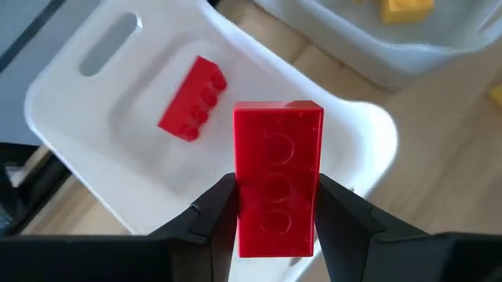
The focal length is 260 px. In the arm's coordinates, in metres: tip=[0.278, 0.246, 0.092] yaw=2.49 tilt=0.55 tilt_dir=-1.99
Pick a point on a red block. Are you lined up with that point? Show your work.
Red block: pixel (278, 126)
Going straight down, the gripper lands at: (276, 187)
Gap right in the picture ≈ 0.002 m
Gap up in the picture ≈ 0.020 m
Picture right, in the arm's axes = (cos(yaw), sin(yaw)) = (cos(2.49), sin(2.49)) = (-0.795, 0.606)
Picture up, in the arm's axes = (-sin(yaw), cos(yaw)) = (-0.606, -0.795)
Move = gap right × picture right + gap up × picture up = 0.002 × (-0.795, 0.606) + 0.020 × (-0.606, -0.795) = (-0.014, -0.015) m
Target = tip + move = (0.278, 0.246) + (-0.014, -0.015) = (0.264, 0.231) m
Distance to move = √((-0.014)² + (-0.015)²) = 0.021 m
Lined up (within 0.02 m)? 0.021 ≥ 0.02, so no
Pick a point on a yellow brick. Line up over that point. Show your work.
Yellow brick: pixel (401, 11)
Going straight down, the gripper lands at: (276, 187)
Gap right in the picture ≈ 0.098 m
Gap up in the picture ≈ 0.137 m
Picture right, in the arm's axes = (cos(yaw), sin(yaw)) = (cos(2.49), sin(2.49)) = (-0.795, 0.606)
Picture up, in the arm's axes = (-sin(yaw), cos(yaw)) = (-0.606, -0.795)
Move = gap right × picture right + gap up × picture up = 0.098 × (-0.795, 0.606) + 0.137 × (-0.606, -0.795) = (-0.161, -0.050) m
Target = tip + move = (0.278, 0.246) + (-0.161, -0.050) = (0.117, 0.196) m
Distance to move = √((-0.161)² + (-0.050)²) = 0.169 m
Lined up already (within 0.02 m)? 0.169 ≥ 0.02, so no
